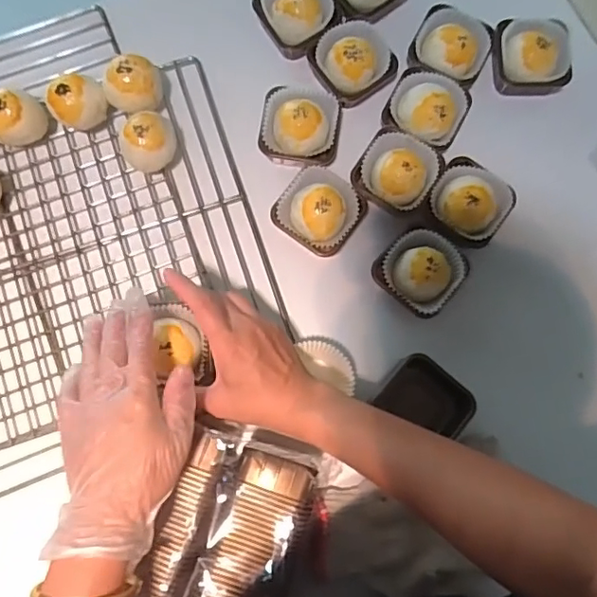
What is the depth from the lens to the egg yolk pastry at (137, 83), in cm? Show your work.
Edges: (103, 83), (162, 83)
Real size across the line of sight ≈ 5.6 cm
Size in the image = 162 − 103 = 59 px
Focal length ≈ 540 px
Depth = focal length × real size ÷ size in the image = 540 × 5.6 ÷ 59 = 51.3 cm
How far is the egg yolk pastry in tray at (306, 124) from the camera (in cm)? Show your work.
Edges: (259, 126), (340, 126)
Real size across the line of sight ≈ 7.8 cm
Size in the image = 340 − 259 = 81 px
Depth = focal length × real size ÷ size in the image = 540 × 7.8 ÷ 81 = 52.0 cm
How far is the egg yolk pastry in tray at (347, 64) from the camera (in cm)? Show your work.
Edges: (329, 29), (376, 92)
Real size across the line of sight ≈ 7.8 cm
Size in the image = √((376 − 329)² + (92 − 29)²) = 79 px
Depth = focal length × real size ÷ size in the image = 540 × 7.8 ÷ 79 = 53.3 cm
